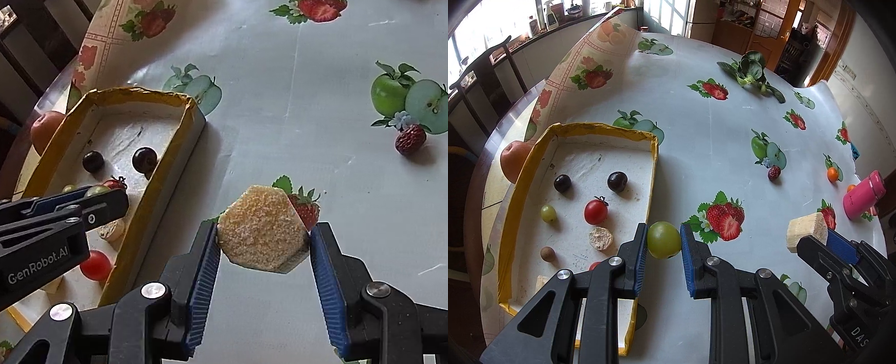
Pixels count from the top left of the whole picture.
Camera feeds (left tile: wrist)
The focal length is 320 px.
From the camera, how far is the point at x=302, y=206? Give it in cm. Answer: Roughly 25.9 cm.
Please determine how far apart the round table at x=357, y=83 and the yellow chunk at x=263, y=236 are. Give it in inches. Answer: Roughly 9.2 in.
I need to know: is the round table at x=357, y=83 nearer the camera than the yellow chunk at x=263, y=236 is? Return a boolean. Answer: False
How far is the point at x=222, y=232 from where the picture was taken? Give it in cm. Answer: Roughly 12.4 cm.
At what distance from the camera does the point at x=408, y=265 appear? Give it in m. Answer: Roughly 0.197 m.
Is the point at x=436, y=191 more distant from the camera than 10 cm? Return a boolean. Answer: True
